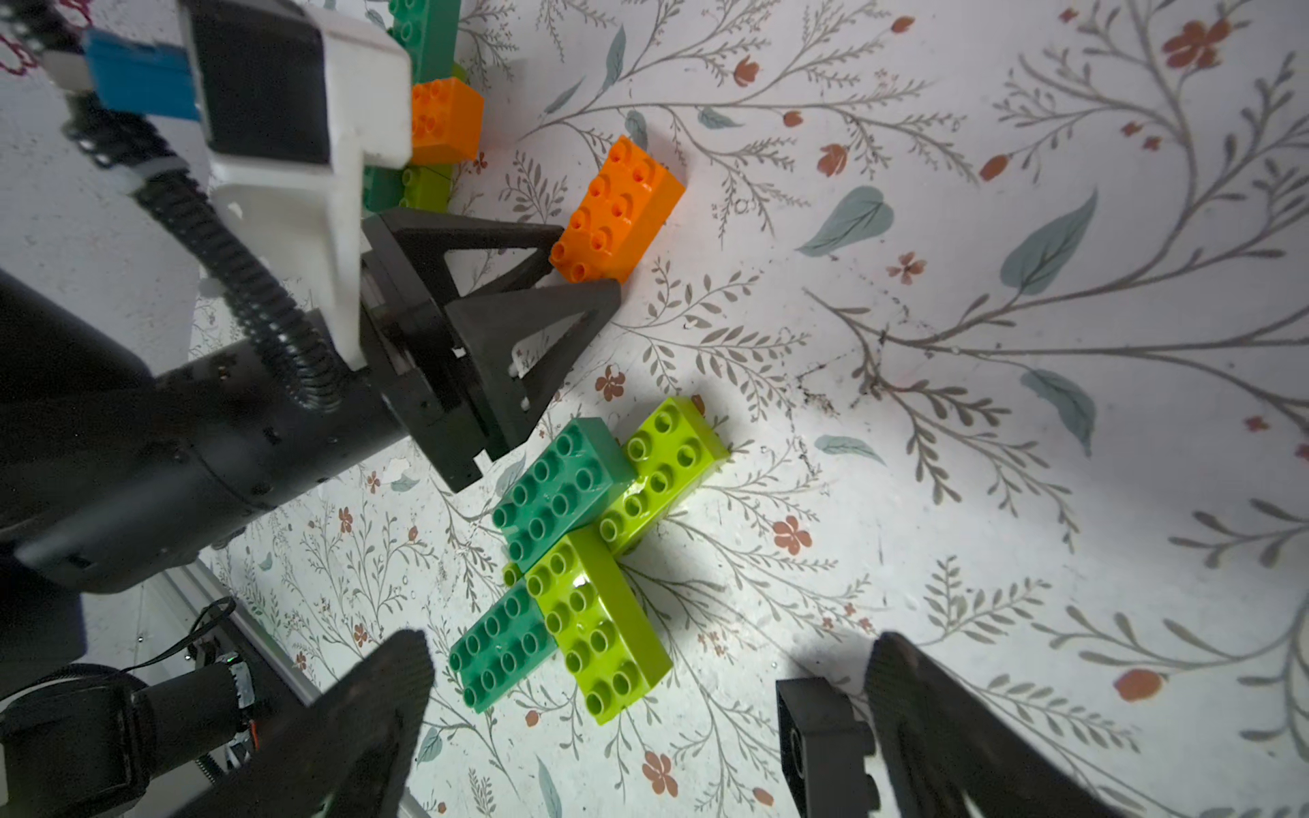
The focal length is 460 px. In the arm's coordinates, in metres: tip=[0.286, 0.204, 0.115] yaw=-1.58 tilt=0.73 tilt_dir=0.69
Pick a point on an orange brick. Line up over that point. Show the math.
Orange brick: pixel (634, 194)
Where the gripper would land: (781, 553)
Gap right in the picture ≈ -0.056 m
Gap up in the picture ≈ 0.143 m
Picture right, in the arm's axes = (cos(yaw), sin(yaw)) = (cos(-1.58), sin(-1.58)) = (-0.009, -1.000)
Picture up, in the arm's axes = (-sin(yaw), cos(yaw)) = (1.000, -0.009)
Move = gap right * picture right + gap up * picture up = -0.056 * (-0.009, -1.000) + 0.143 * (1.000, -0.009) = (0.144, 0.055) m
Target = tip + move = (0.286, 0.204) + (0.144, 0.055) = (0.430, 0.259) m
Distance to move = sqrt(0.144^2 + 0.055^2) = 0.154 m
Lined up before the move (within 0.02 m)? 0.154 >= 0.02, so no
